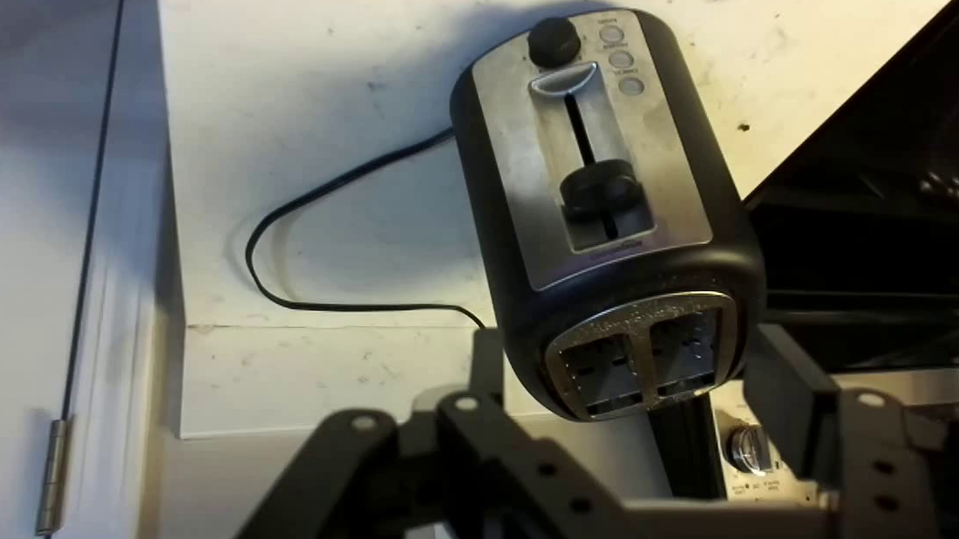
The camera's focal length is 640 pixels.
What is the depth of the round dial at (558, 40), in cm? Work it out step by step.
Real size ≈ 2.6 cm
Edges: (529, 52), (576, 34)
Size in the image = √((576 − 529)² + (52 − 34)²) = 50 px
Depth = focal length × real size ÷ size in the image = 640 × 2.6 ÷ 50 = 33.3 cm
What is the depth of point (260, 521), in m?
0.091
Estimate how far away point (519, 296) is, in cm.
31.7
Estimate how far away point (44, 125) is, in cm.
67.7
